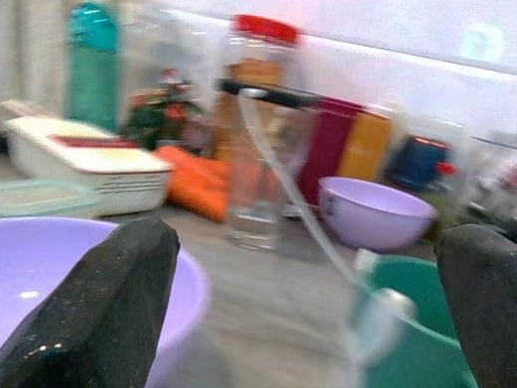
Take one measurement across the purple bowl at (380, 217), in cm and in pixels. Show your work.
True span: about 13.0 cm
Endpoints: (320, 205), (427, 228)
Apparent span = sqrt((427 - 320)^2 + (228 - 205)^2) = 109 px
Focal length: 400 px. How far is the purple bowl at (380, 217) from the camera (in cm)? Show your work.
Distance from the camera = focal length * true span / apparent span = 400 * 13.0 / 109 = 47.7 cm
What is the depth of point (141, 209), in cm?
43.5
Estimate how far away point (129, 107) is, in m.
0.638
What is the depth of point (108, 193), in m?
0.400
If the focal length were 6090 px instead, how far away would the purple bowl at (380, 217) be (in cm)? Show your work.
Distance from the camera = focal length * true span / apparent span = 6090 * 13.0 / 109 = 726.3 cm
